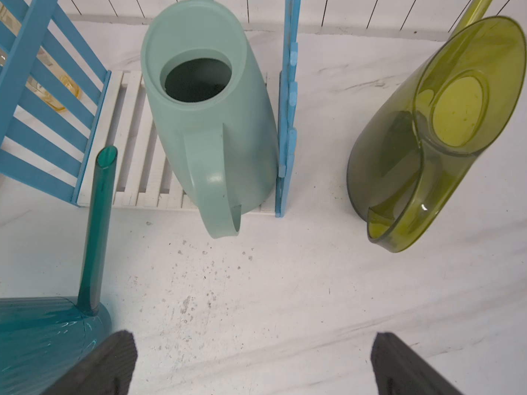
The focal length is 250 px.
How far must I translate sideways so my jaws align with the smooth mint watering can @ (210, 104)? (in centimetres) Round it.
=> left by 3cm
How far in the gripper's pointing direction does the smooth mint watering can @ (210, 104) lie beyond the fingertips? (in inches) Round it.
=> 5in
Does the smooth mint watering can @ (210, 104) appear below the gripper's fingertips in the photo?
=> no
